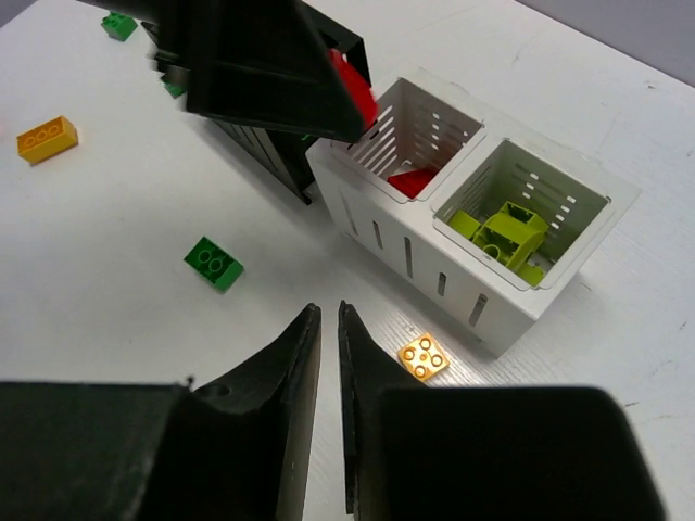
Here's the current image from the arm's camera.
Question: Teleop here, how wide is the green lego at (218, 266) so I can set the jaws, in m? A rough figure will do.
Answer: ~0.03 m

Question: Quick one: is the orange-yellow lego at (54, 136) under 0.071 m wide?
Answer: Yes

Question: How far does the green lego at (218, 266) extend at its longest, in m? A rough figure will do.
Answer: ~0.05 m

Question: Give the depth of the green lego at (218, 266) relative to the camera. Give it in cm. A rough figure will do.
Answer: ~42 cm

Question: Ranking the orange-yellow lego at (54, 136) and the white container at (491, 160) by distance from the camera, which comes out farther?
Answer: The orange-yellow lego

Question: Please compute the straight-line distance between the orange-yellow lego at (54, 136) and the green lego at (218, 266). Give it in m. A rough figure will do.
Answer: ~0.30 m

